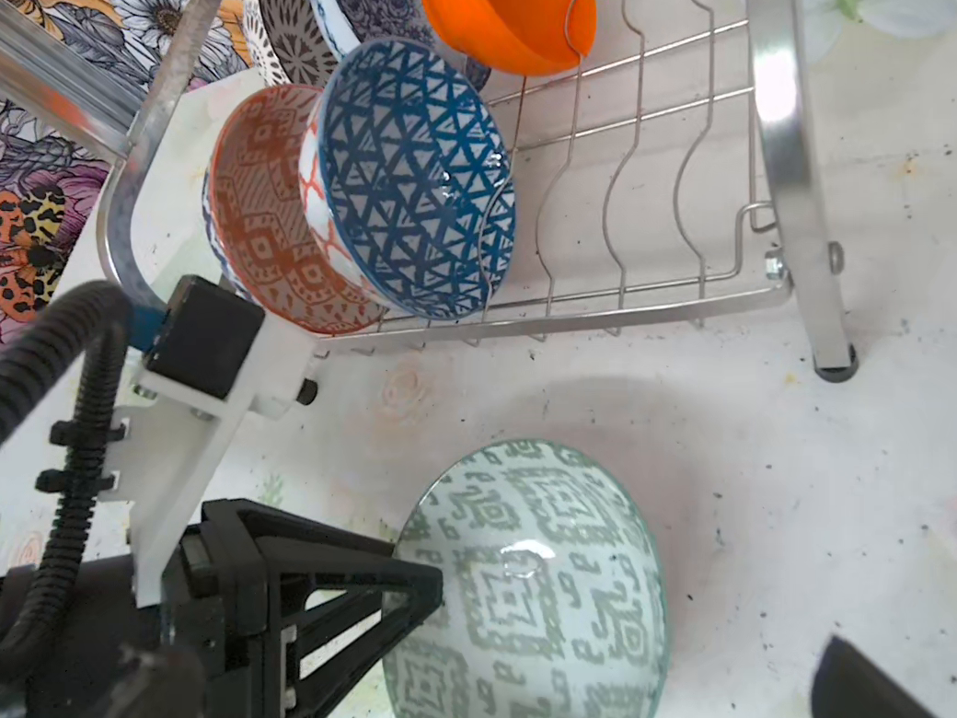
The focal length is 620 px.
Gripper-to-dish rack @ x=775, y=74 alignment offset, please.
0.070 meters right, 0.070 meters up

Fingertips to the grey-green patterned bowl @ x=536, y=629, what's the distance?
about 0.186 meters

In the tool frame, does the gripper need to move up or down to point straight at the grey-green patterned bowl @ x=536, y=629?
down

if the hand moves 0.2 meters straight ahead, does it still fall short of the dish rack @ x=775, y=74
no

